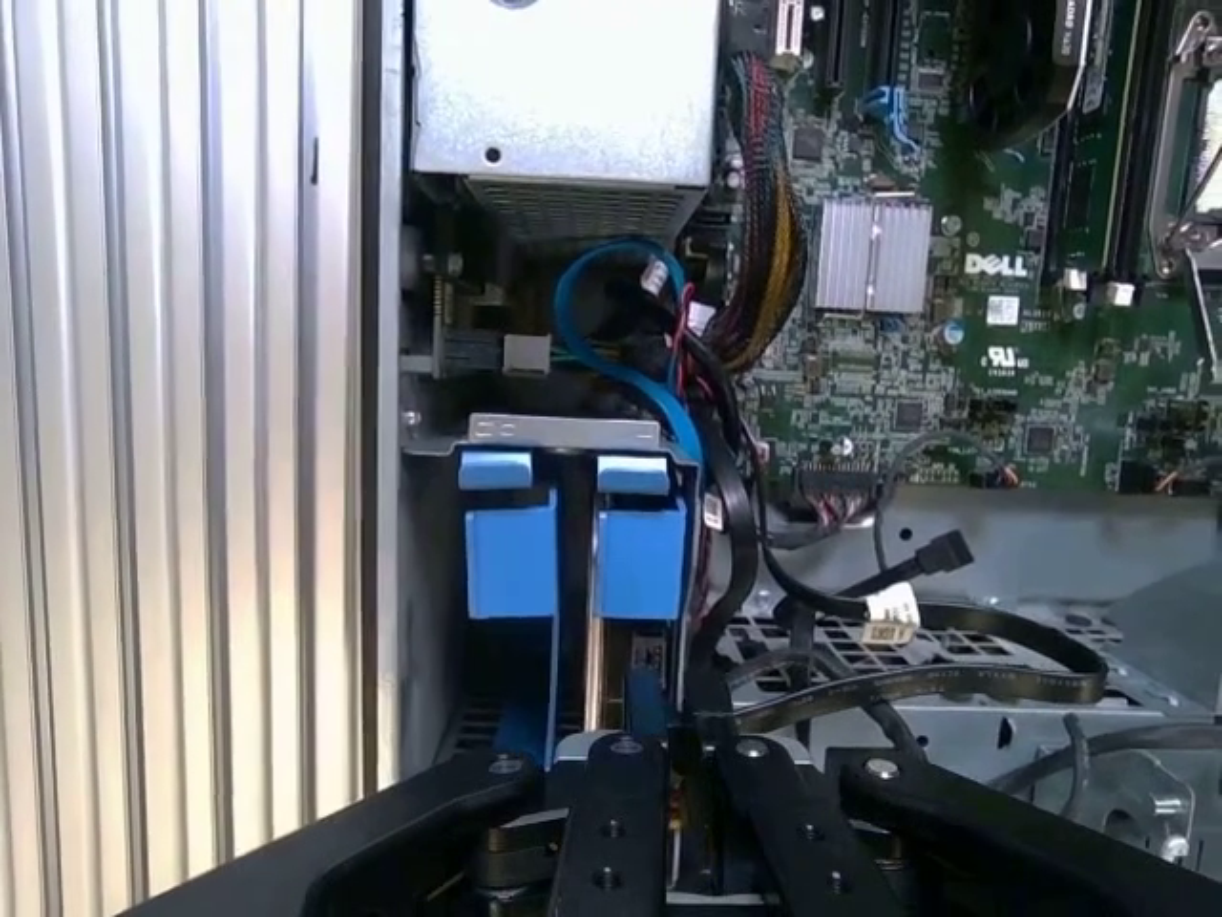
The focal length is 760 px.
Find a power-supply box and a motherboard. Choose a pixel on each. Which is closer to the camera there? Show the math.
Power-supply box: at (564, 86), depth ~ 15.4 cm
Motherboard: at (991, 325), depth ~ 30.8 cm
Depths: 15.4 < 30.8
Closer to the camera: power-supply box
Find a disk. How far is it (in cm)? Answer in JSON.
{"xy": [640, 545], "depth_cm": 17.8}
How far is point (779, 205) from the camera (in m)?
0.225
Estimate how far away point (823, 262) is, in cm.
29.5
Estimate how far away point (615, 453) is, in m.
0.176
